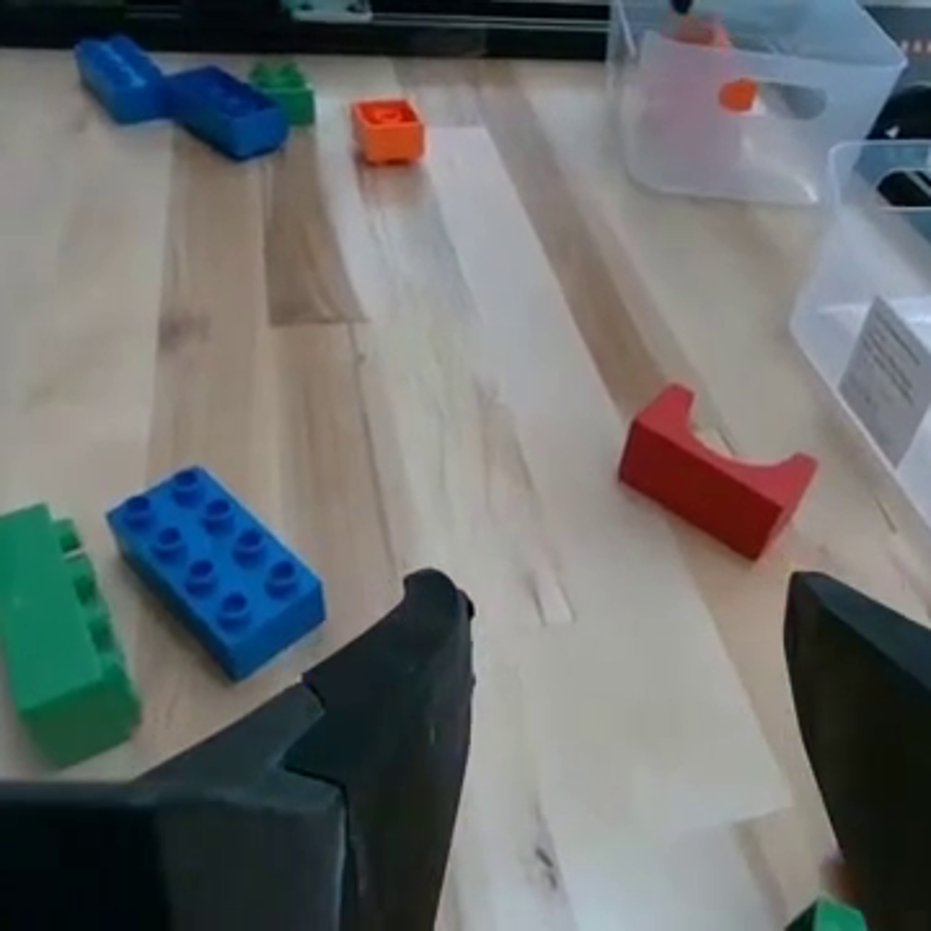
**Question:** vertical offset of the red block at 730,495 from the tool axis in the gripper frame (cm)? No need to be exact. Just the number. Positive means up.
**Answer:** -5

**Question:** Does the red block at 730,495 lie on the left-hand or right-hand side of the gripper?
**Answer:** right

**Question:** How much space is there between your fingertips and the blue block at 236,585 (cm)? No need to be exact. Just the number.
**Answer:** 16

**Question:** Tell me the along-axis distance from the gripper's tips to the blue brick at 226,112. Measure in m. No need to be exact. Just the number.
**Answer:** 0.38

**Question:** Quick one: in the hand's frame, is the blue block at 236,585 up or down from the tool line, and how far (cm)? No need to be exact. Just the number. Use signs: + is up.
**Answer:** -6

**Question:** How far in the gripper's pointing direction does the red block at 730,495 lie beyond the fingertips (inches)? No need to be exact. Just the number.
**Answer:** 7

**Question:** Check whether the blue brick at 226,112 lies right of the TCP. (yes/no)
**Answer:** No

